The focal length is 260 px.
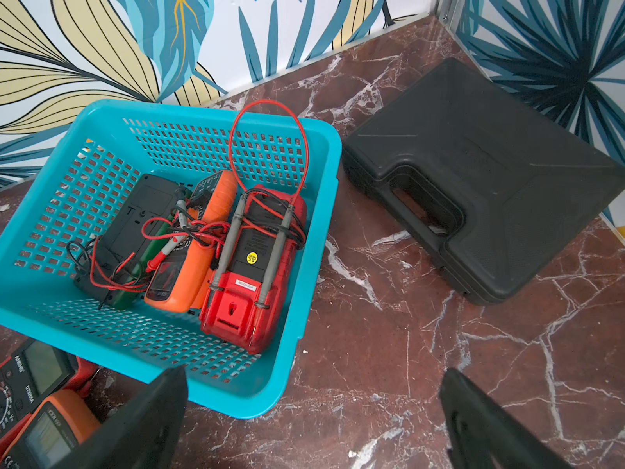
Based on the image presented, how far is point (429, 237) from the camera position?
0.29 m

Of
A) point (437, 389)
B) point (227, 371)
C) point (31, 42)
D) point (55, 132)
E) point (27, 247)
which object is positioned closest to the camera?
point (227, 371)

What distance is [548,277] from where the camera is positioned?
0.30m

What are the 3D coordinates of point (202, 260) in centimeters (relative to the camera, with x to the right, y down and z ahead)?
(-12.4, 2.7, 29.2)

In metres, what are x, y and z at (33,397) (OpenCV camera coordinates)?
(-0.325, 0.176, 0.302)

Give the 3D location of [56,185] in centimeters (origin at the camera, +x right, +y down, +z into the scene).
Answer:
(-31.8, -5.7, 32.0)

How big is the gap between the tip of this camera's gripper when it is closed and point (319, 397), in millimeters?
227

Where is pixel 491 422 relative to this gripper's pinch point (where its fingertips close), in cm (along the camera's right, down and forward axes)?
(4.8, -0.3, -2.5)

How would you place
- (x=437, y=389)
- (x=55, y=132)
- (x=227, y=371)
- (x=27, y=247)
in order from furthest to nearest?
(x=55, y=132), (x=27, y=247), (x=437, y=389), (x=227, y=371)

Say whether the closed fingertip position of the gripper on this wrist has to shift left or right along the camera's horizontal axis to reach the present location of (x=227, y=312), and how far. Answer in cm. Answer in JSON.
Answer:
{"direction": "left", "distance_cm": 9.0}

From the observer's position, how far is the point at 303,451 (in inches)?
10.90

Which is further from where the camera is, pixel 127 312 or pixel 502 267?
pixel 127 312

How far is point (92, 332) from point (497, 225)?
41.2cm

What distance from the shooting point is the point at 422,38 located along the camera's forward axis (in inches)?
17.36

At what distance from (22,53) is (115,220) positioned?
0.24 meters

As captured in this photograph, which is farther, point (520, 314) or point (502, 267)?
point (520, 314)

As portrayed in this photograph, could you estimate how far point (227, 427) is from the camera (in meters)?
0.29

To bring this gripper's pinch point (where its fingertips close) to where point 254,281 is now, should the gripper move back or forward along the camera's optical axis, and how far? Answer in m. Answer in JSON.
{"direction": "forward", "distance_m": 0.192}

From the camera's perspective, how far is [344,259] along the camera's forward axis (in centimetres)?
33.7

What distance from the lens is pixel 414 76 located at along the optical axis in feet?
1.37

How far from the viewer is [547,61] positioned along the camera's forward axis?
0.36m

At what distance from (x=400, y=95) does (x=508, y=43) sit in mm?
234

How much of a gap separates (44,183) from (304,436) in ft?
1.34

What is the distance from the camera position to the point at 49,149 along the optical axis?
0.46 m

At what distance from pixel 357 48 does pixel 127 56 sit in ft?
1.21

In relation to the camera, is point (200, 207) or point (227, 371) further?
point (200, 207)

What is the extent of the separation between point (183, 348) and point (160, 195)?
0.679 ft
